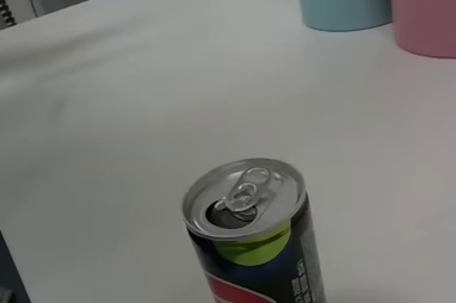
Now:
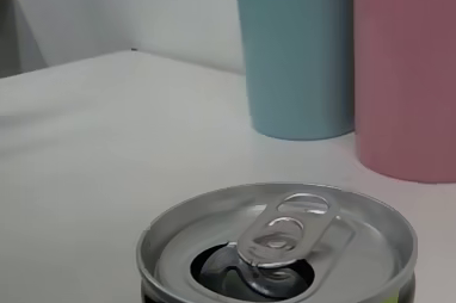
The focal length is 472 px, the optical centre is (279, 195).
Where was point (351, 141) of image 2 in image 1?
[391, 28]
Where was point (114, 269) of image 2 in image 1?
[188, 135]
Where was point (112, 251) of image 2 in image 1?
[186, 123]
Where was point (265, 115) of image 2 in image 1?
[313, 10]
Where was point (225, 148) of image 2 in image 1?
[278, 43]
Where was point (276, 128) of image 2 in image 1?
[323, 22]
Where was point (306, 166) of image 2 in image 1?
[348, 52]
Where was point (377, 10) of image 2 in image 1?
out of view
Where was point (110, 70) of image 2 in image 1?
out of view
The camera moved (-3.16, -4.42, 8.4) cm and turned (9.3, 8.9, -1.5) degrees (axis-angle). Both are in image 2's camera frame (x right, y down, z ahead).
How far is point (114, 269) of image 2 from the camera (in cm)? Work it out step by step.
Same point in image 1: (188, 135)
Lens distortion: small
With the camera's turn undone = (188, 135) rotated by (-9.3, -8.9, 1.5) degrees = (111, 208)
Shift in y = 208 - 269 = -61 px
Pixels from centre = 208 - 195 = 13 px
Depth = (focal length * move down - pixels from centre * move ahead) / shift = (472 * (-4.42) - 13 * 8.4) / (-61) = (-2086.24 - 109.2) / (-61) = -2195.44 / (-61) = 36.0 cm
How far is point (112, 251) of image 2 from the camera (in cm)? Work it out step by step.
Same point in image 1: (186, 123)
Lens distortion: small
With the camera's turn undone = (186, 123) rotated by (-9.3, -8.9, 1.5) degrees = (109, 195)
Shift in y = 195 - 251 = -56 px
Pixels from centre = 195 - 195 = 0 px
Depth = (focal length * move down - pixels from centre * move ahead) / shift = (472 * (-4.42) - 0 * 8.4) / (-56) = (-2086.24 - 0) / (-56) = -2086.24 / (-56) = 37.3 cm
